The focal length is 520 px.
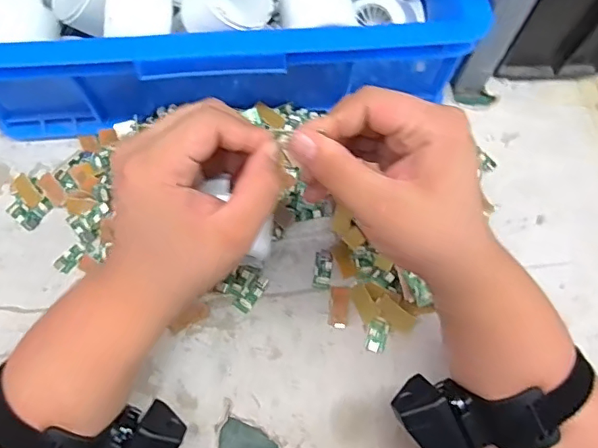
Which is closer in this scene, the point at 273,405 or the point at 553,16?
the point at 273,405

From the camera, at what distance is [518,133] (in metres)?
0.479

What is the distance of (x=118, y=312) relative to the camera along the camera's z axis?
293 mm

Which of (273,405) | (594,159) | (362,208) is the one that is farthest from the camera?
(594,159)

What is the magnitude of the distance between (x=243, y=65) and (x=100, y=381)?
0.237m

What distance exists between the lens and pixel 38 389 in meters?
0.293

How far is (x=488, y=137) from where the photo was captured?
18.58 inches

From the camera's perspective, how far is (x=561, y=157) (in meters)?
0.476

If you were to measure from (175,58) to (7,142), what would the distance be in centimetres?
20.2

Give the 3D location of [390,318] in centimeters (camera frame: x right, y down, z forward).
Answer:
(7.2, 7.3, 41.2)

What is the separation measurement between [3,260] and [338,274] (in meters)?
0.279

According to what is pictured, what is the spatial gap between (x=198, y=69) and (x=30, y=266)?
216mm

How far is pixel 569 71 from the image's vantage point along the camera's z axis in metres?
0.496

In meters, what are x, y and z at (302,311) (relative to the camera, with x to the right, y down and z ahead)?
(0.002, 0.068, 0.417)

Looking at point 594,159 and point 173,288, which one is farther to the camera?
point 594,159

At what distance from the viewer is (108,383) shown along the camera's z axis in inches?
11.98

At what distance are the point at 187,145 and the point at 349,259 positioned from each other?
20.3cm

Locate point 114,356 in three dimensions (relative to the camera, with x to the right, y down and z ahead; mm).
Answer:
(-106, 75, 300)

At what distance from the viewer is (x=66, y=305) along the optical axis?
30.7cm

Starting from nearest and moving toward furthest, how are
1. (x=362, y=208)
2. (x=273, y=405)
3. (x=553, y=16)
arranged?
(x=362, y=208) → (x=273, y=405) → (x=553, y=16)

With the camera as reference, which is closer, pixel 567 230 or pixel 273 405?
pixel 273 405

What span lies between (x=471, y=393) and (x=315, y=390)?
12.1 centimetres

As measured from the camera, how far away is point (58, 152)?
463mm
